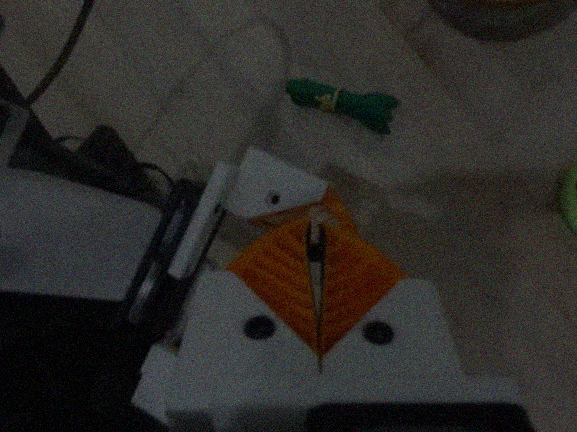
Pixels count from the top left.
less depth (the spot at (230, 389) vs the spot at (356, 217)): The spot at (230, 389).
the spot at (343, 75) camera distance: 41.1 cm.
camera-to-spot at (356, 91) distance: 40.8 cm.
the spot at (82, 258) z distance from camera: 24.1 cm.
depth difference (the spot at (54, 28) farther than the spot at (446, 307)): 11.1 cm.
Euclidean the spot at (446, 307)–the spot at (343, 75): 23.7 cm.
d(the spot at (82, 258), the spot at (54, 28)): 38.9 cm.
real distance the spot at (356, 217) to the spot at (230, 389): 33.2 cm.
